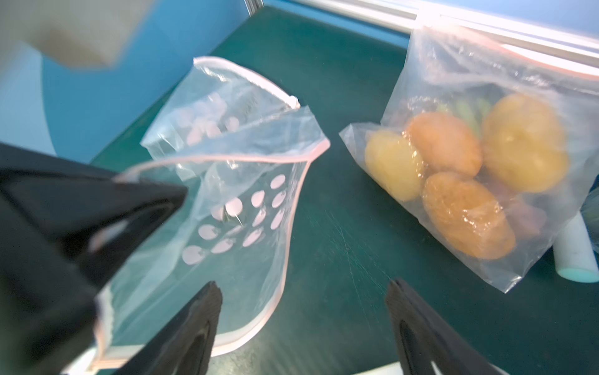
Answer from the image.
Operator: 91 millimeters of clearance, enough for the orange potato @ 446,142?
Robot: yes
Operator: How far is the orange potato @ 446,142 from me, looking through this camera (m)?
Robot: That's 0.224 meters.
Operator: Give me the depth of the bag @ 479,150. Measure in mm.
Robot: Depth: 215 millimeters.
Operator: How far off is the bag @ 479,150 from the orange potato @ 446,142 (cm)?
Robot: About 3.1 centimeters.
